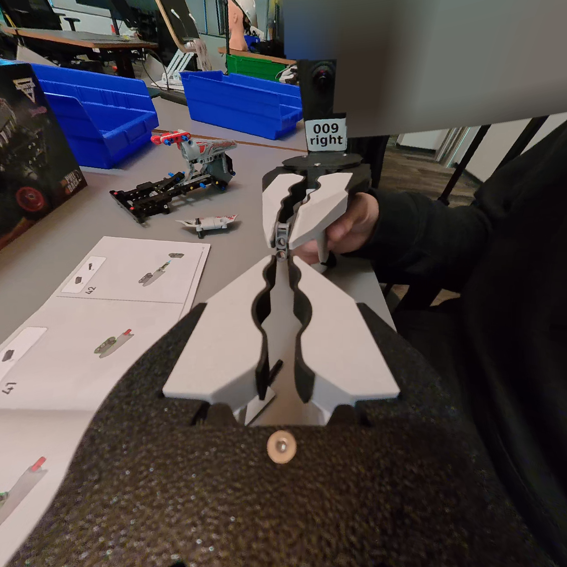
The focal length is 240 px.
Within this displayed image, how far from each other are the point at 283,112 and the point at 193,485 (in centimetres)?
90.2

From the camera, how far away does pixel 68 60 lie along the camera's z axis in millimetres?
2511

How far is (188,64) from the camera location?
41.19 inches

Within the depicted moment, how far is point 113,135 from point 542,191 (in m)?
0.56

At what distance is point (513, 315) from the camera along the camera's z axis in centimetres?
20.0

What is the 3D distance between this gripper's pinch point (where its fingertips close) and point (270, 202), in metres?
0.04

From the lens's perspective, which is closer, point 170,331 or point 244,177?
point 170,331

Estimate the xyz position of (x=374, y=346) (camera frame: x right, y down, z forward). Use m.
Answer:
(0.030, 0.021, 0.078)

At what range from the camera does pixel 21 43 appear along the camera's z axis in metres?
2.19

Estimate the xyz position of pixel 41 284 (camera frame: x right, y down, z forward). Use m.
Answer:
(-0.232, 0.001, 0.228)

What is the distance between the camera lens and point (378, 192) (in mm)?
269

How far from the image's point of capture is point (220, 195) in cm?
39.5

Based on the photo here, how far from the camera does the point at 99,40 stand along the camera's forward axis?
227.8 cm

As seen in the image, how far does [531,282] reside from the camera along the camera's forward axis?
19.7 centimetres

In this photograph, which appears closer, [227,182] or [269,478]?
[269,478]

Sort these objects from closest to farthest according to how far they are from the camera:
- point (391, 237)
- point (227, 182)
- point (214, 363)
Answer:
point (214, 363) → point (391, 237) → point (227, 182)

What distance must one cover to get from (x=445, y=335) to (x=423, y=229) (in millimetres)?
118

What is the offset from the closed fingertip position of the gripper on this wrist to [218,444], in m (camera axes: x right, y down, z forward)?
(-0.014, 0.048, -0.102)

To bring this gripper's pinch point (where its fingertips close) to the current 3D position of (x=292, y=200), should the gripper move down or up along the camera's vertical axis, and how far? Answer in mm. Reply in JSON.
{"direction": "up", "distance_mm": 52}

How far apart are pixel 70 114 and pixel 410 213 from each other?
1.605ft

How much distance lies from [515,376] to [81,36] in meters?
3.94

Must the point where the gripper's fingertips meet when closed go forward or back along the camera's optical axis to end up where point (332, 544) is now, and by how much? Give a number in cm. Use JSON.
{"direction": "back", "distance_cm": 11.4}

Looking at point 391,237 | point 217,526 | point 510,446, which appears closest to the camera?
point 217,526

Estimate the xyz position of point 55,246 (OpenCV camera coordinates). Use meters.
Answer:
(-0.255, -0.042, 0.267)

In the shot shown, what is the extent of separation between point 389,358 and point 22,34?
3742 mm

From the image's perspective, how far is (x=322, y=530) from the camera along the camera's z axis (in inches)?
1.56
